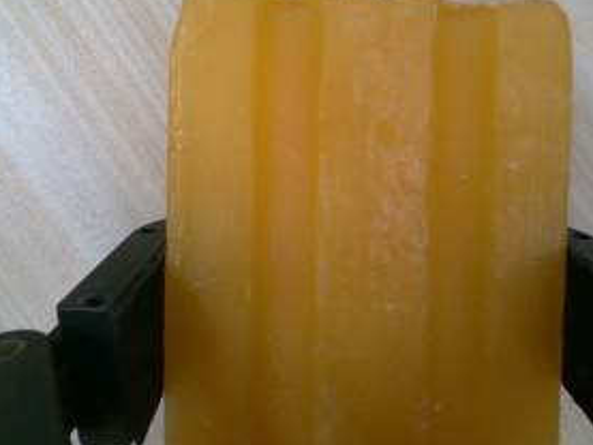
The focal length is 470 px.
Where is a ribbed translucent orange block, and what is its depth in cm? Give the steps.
Location: (369, 123)
Edges: (167, 222), (563, 231)
Size in pixels = √((563 − 167)² + (231 − 222)²) = 396 px
Real size ≈ 6.5 cm
Depth = focal length × real size ÷ size in pixels = 470 × 6.5 ÷ 396 = 7.7 cm
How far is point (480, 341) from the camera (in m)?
0.076
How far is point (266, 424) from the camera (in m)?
0.075
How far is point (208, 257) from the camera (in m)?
0.074
